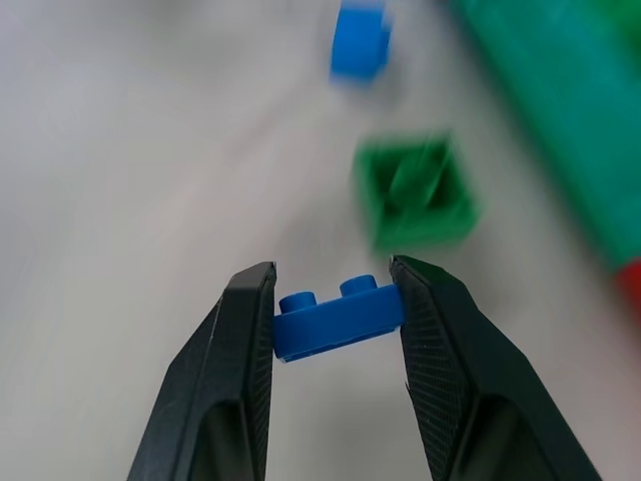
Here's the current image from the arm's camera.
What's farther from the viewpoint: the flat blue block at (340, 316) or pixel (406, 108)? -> Pixel (406, 108)
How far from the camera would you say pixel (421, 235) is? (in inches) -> About 5.5 in
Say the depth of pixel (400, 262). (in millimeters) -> About 93 mm
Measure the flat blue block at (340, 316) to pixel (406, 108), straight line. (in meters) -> About 0.119 m
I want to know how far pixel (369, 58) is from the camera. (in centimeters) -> About 16.9 cm
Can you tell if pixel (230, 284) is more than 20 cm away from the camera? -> Nope
